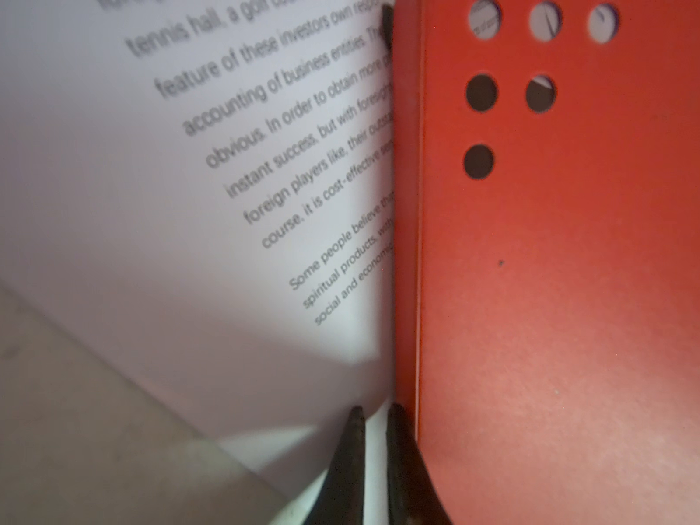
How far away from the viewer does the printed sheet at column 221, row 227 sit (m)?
About 0.065 m
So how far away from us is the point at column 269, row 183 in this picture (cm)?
About 6.8 cm
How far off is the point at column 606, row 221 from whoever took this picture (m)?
About 0.074 m
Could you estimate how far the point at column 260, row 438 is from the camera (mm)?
About 78 mm
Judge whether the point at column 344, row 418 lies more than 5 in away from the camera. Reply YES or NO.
NO
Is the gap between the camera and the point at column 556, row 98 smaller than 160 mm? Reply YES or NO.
YES
